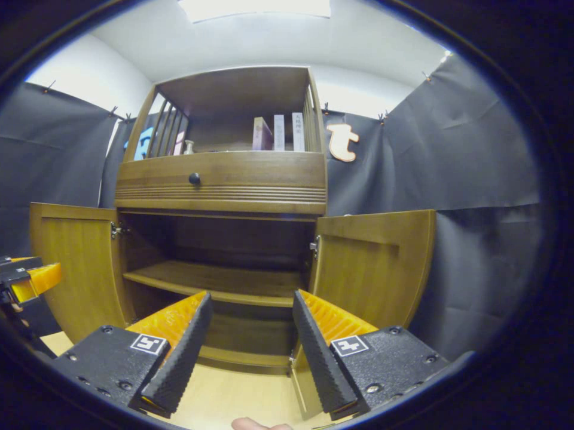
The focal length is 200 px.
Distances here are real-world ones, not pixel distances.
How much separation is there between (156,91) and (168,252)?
2.255ft

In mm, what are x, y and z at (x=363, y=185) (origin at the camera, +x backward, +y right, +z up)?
(-1068, 462, 197)

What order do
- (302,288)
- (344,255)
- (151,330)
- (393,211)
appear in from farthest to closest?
1. (393,211)
2. (302,288)
3. (344,255)
4. (151,330)

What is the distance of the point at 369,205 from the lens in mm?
1051

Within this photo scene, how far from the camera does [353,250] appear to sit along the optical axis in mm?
252

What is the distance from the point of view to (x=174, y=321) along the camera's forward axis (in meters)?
0.08

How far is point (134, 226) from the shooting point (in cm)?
42.7

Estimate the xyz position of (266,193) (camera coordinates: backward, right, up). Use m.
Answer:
(-0.377, -0.040, 0.048)

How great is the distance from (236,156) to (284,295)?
1.238 ft

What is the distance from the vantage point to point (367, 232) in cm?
21.5

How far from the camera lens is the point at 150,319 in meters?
0.07

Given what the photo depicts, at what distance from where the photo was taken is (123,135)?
0.71 m

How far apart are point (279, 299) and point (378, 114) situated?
1.57 metres

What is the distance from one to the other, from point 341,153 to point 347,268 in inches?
39.80

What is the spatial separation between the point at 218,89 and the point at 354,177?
2.879ft

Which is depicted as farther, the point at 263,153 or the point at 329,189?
the point at 329,189

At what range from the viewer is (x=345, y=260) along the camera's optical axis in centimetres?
27.0

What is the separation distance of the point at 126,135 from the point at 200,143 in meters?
0.56

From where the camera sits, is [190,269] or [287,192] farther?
[190,269]

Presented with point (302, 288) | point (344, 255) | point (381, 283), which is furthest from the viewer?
point (302, 288)

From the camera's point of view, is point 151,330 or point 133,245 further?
point 133,245

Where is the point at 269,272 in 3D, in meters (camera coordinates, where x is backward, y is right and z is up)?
(-0.594, -0.053, -0.212)

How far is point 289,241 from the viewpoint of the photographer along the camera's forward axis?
665 mm
